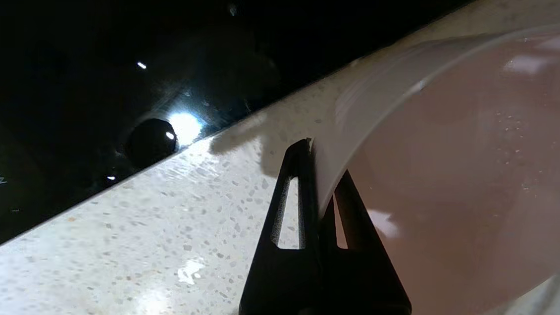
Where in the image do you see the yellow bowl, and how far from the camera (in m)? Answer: No yellow bowl in view
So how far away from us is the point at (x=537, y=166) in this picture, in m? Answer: 0.159
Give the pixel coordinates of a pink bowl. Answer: (x=455, y=182)
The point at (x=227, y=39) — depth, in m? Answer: 0.166
